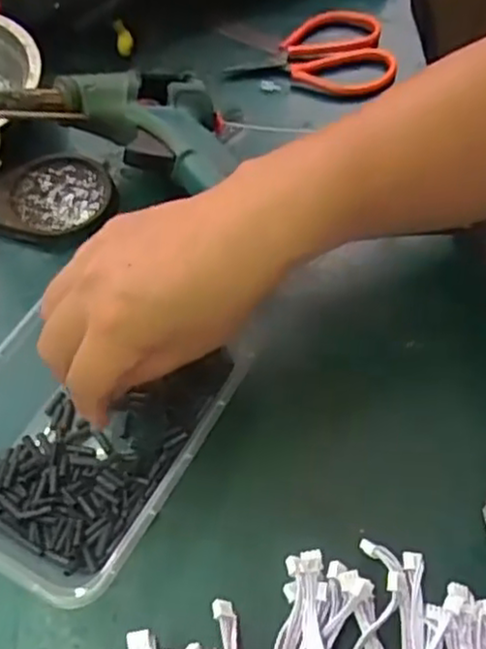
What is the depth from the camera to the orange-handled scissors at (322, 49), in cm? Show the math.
Edges: (232, 67), (377, 95)
Physical size parallel to the image plane ~ 10.3 cm
Apparent size = sqrt((377 - 232)**2 + (95 - 67)**2) = 148 px
Focal length ~ 680 px
Distance = focal length * physical size / apparent size = 680 * 10.3 / 148 = 47.3 cm
